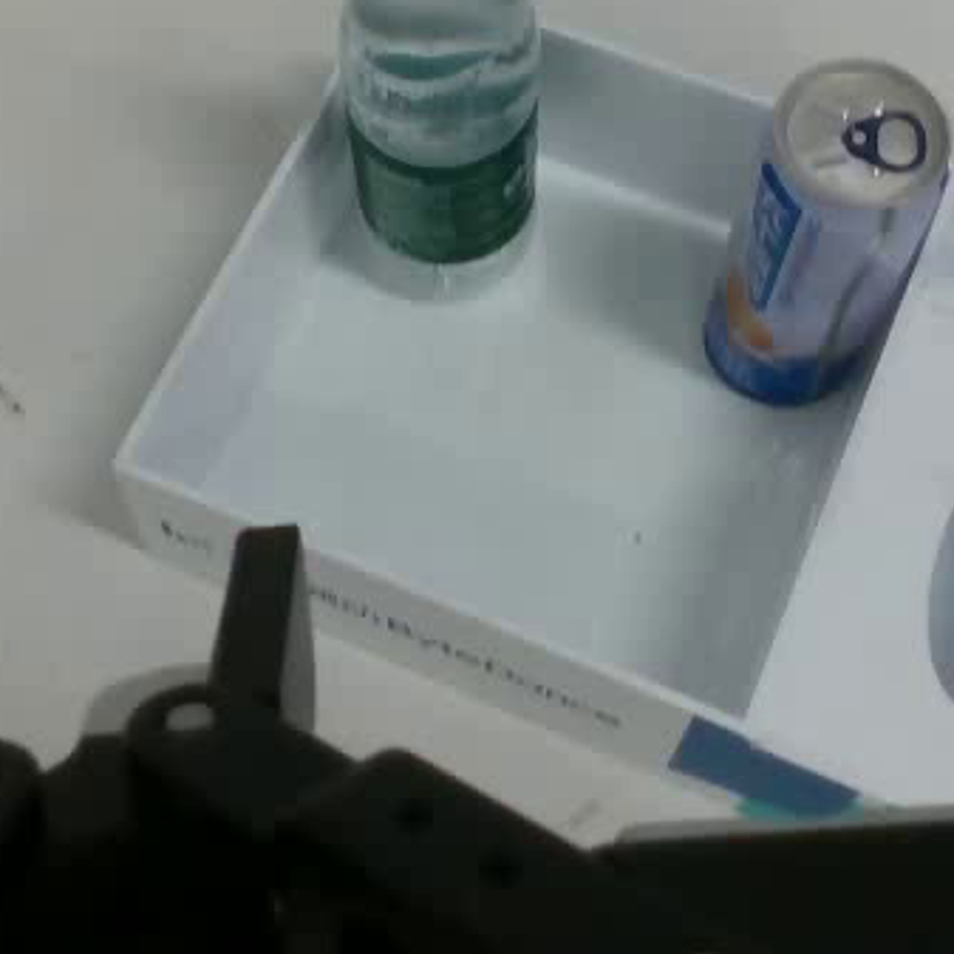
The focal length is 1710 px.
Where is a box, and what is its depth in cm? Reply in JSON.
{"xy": [471, 646], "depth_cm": 50.0}
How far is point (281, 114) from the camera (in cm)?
63.7
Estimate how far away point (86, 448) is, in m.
0.579
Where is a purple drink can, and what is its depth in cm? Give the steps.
Position in the image: (822, 244)
Edges: (746, 206), (915, 264)
Apparent size = √((915 - 746)² + (264 - 206)²) = 179 px
Actual size ≈ 5.2 cm
Depth = focal length × actual size / apparent size = 1710 × 5.2 / 179 = 49.7 cm
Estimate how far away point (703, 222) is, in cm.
60.6
